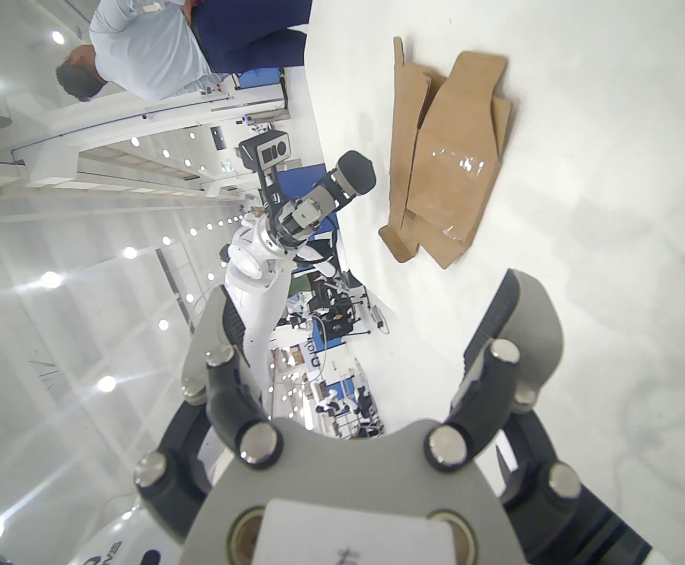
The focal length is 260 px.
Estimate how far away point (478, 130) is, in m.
0.173
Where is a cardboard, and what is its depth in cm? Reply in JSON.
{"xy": [450, 124], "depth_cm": 19.0}
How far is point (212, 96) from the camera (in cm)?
432.0
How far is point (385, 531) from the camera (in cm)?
4.6
